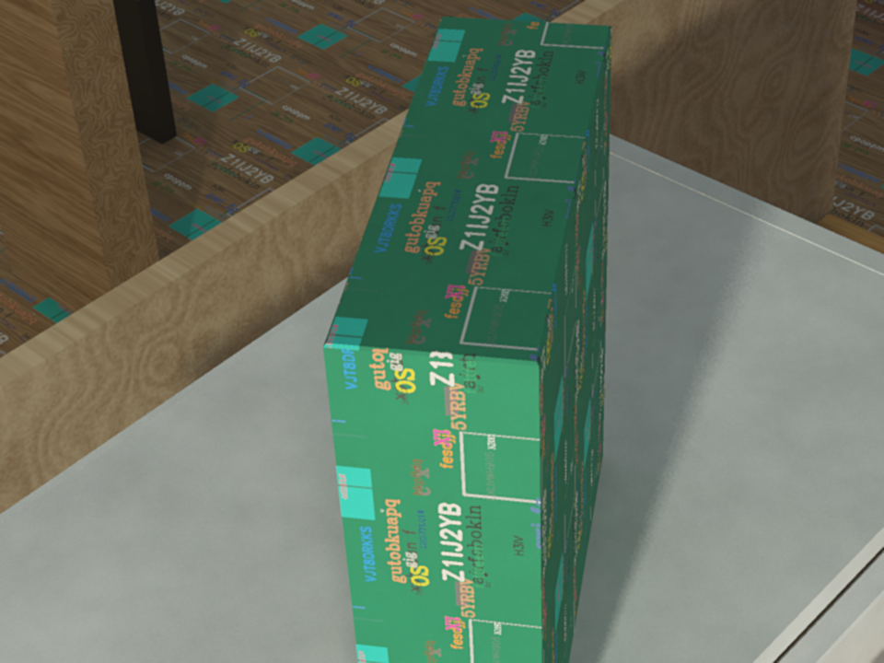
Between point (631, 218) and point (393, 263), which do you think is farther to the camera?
point (631, 218)

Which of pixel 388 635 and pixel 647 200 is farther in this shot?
pixel 647 200

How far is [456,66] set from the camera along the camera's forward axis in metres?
0.563

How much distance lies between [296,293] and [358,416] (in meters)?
0.615

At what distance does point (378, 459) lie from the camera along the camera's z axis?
1.589ft

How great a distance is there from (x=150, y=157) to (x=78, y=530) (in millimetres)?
2350

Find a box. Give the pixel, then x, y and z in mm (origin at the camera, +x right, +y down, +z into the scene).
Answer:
(479, 352), at (10, 5, 457)

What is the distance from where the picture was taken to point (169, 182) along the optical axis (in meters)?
2.919

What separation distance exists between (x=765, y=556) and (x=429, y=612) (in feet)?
0.606

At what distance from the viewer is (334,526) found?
681 mm

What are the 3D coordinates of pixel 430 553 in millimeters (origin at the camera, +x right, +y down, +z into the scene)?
(-3, 63, 505)

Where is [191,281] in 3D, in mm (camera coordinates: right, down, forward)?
(-141, -28, 1010)

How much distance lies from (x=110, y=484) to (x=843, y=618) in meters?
0.285

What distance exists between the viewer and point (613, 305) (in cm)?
77.6

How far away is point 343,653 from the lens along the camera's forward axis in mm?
632

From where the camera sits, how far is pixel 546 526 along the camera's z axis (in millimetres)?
506

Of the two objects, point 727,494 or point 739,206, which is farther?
point 739,206

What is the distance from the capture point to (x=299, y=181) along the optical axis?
3.499 feet
